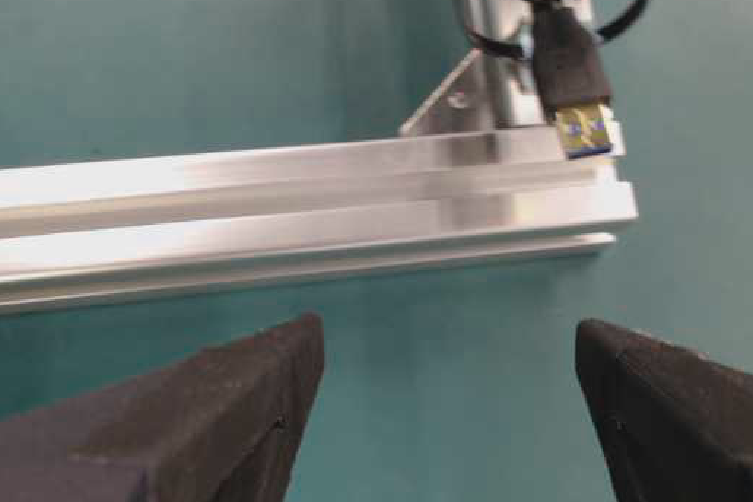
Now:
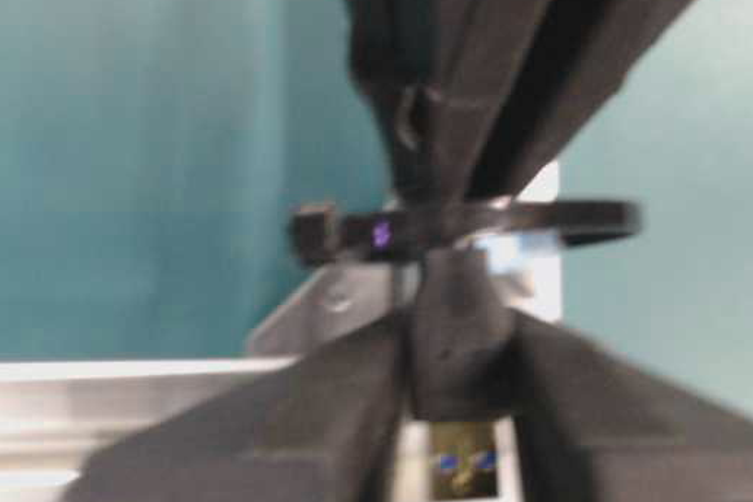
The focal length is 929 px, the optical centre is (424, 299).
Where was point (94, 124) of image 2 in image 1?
[281, 28]
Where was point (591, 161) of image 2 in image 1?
hidden
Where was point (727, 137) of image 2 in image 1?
out of view
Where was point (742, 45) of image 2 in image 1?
out of view
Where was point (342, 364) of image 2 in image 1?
on the gripper
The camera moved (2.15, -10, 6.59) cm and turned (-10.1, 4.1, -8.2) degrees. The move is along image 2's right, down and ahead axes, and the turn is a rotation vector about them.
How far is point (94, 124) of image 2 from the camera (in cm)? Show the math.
Same point in image 1: (281, 28)
Lens distortion: small
Without the rotation = (281, 28) rotated by (10.1, -4.1, 8.2) degrees = (255, -191)
Shift in y = -191 - 124 = -315 px
Pixels from centre = -191 - 299 = -490 px
Depth = (focal length × move down - pixels from centre × move ahead) / shift = (929 × (-10) - (-490) × 6.59) / (-315) = (-9290 - (-3229.1)) / (-315) = -6060.9 / (-315) = 19.2 cm
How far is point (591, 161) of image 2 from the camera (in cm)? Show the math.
Same point in image 1: hidden, so can't triangulate
Depth ≈ 21.7 cm
